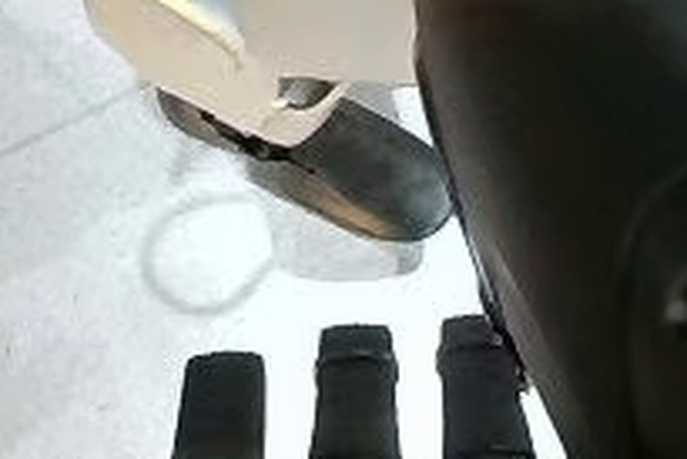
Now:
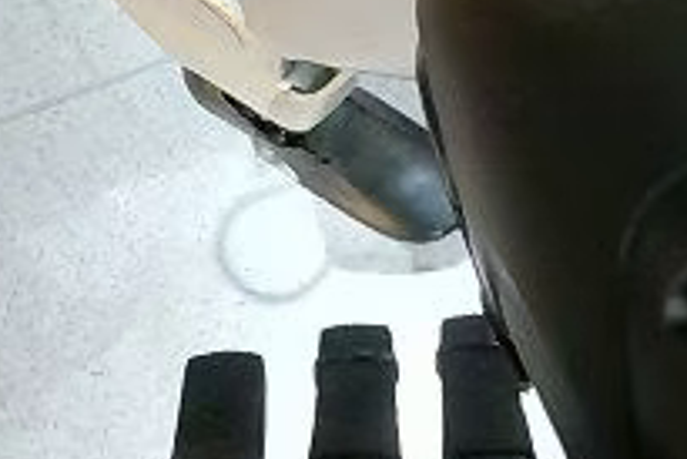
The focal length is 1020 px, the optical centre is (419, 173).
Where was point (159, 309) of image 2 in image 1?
[159, 337]
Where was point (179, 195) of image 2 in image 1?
[166, 221]
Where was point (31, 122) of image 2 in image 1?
[7, 163]
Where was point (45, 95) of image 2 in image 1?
[18, 135]
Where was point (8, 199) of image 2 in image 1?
out of view
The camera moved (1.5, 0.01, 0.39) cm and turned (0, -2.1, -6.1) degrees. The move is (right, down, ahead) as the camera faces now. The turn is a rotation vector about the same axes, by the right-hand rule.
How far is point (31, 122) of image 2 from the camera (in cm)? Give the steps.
In image 1: (7, 163)
Lens distortion: small
With the camera's turn undone = (7, 163) rotated by (0, 2.1, 6.1) degrees = (53, 122)
Shift in x = 53 - 31 = 22 px
Pixels from centre = 53 - 419 = -366 px
Depth = (focal length * move right - pixels from centre * move ahead) / shift = (1020 * 1.5 - (-366) * 0.39) / 22 = (1530 - (-142.74)) / 22 = 1672.74 / 22 = 76.0 cm
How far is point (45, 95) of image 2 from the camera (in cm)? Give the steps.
In image 1: (18, 135)
Lens distortion: small
With the camera's turn undone = (18, 135) rotated by (0, 2.1, 6.1) degrees = (67, 96)
Shift in x = 67 - 45 = 22 px
Pixels from centre = 67 - 419 = -352 px
Depth = (focal length * move right - pixels from centre * move ahead) / shift = (1020 * 1.5 - (-352) * 0.39) / 22 = (1530 - (-137.28)) / 22 = 1667.28 / 22 = 75.8 cm
